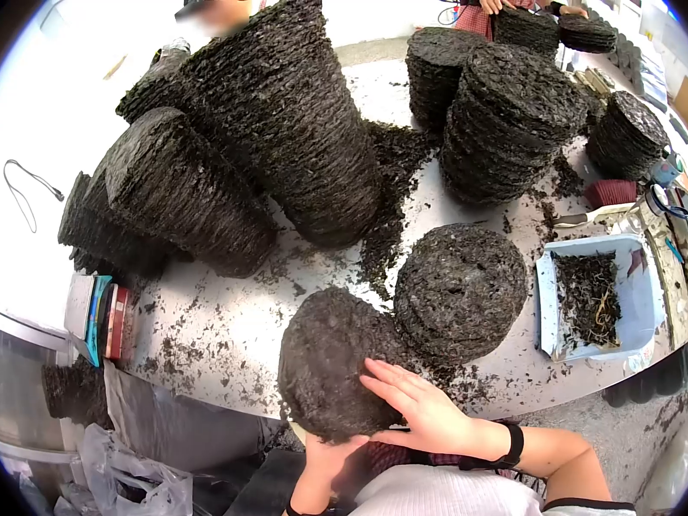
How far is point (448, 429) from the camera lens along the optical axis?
8.92 inches

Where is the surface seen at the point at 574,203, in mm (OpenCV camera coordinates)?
(561, -137, 452)

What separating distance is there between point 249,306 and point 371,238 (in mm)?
311

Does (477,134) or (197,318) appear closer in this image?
(477,134)

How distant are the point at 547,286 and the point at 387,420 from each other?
15.44 inches

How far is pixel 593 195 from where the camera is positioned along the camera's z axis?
1.382ft

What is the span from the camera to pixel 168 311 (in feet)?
2.050

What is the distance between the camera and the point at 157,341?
59.6cm

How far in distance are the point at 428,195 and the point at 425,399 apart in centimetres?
43.9

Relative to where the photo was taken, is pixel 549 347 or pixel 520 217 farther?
pixel 520 217

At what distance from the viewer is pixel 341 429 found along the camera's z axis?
0.248 meters

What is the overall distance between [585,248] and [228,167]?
0.725 m

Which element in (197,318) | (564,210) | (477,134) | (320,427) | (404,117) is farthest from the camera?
(404,117)

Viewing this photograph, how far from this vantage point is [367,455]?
0.423 meters

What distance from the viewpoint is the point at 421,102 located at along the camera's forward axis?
22.08 inches

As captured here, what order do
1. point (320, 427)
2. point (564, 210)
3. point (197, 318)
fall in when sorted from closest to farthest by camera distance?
1. point (320, 427)
2. point (564, 210)
3. point (197, 318)

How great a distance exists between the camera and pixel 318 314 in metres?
0.308

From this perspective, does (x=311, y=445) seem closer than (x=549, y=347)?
Yes

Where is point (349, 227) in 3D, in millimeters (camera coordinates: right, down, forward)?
(11, -60, 514)

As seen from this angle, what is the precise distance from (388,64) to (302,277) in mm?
849

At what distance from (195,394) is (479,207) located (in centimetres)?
79.4

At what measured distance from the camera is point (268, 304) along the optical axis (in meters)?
0.554

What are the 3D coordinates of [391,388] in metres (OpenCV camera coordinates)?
(0.053, 0.148, 0.271)
